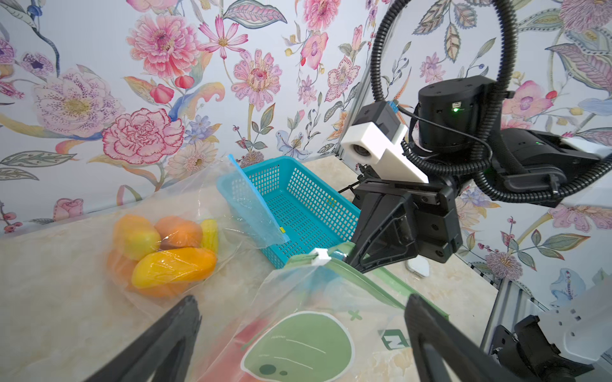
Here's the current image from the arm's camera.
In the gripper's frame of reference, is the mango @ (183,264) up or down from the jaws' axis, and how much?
Move 6.4 inches down.
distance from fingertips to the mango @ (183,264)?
That's about 12.0 inches.
